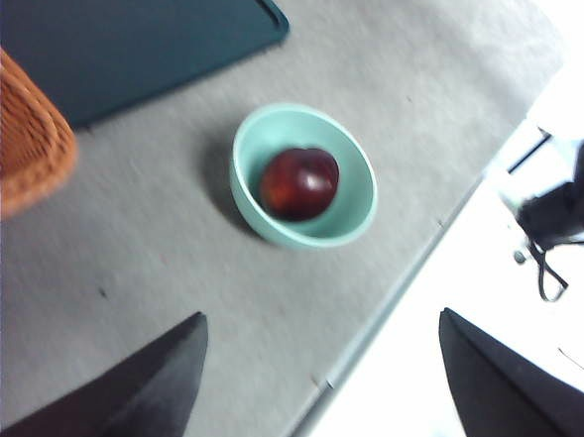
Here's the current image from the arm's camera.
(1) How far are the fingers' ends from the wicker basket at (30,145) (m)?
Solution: About 0.22 m.
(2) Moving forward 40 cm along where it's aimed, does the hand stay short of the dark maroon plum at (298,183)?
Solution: No
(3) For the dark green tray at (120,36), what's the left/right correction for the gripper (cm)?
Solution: Estimate: 17 cm to the left.
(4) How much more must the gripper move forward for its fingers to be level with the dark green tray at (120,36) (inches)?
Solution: 11 in more.
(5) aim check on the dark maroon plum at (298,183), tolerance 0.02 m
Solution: No
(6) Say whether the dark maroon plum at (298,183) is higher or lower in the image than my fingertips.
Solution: The dark maroon plum at (298,183) is higher in the image.
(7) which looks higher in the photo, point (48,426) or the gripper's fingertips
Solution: The gripper's fingertips are higher in the photo.
